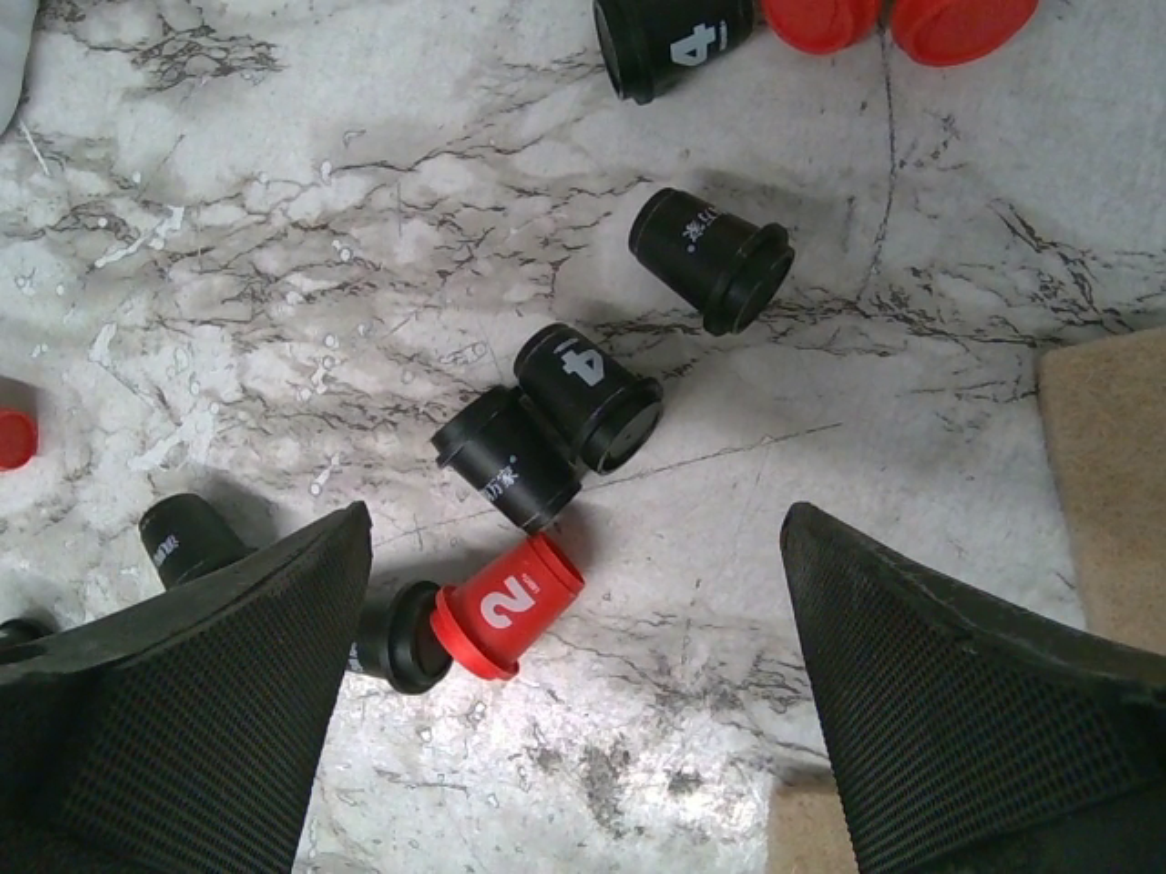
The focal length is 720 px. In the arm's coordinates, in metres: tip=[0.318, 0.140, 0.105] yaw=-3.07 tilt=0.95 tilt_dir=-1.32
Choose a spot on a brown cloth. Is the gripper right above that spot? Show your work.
Brown cloth: at (1103, 390)
Going straight down, the gripper lands at: (636, 509)
Error right in the picture: about 0.135 m
Error up in the picture: about 0.035 m
Picture right, in the arm's axes = (cos(yaw), sin(yaw)) = (cos(-3.07), sin(-3.07)) = (-0.997, -0.072)
Picture up, in the arm's axes = (-sin(yaw), cos(yaw)) = (0.072, -0.997)
Move = error right * picture right + error up * picture up = 0.135 * (-0.997, -0.072) + 0.035 * (0.072, -0.997) = (-0.132, -0.045) m
Target = tip + move = (0.318, 0.140) + (-0.132, -0.045) = (0.186, 0.095) m
Length of the move = sqrt((-0.132)^2 + (-0.045)^2) = 0.139 m
Lined up (within 0.02 m)? 0.139 >= 0.02, so no
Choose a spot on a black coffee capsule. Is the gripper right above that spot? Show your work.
Black coffee capsule: at (605, 408)
Going straight down, the gripper lands at: (636, 509)
Error right in the picture: about -0.002 m
Error up in the picture: about 0.030 m
Picture right, in the arm's axes = (cos(yaw), sin(yaw)) = (cos(-3.07), sin(-3.07)) = (-0.997, -0.072)
Picture up, in the arm's axes = (-sin(yaw), cos(yaw)) = (0.072, -0.997)
Move = error right * picture right + error up * picture up = -0.002 * (-0.997, -0.072) + 0.030 * (0.072, -0.997) = (0.004, -0.030) m
Target = tip + move = (0.318, 0.140) + (0.004, -0.030) = (0.322, 0.110) m
Length of the move = sqrt(0.004^2 + (-0.030)^2) = 0.030 m
Lined up (within 0.02 m)? 0.030 >= 0.02, so no
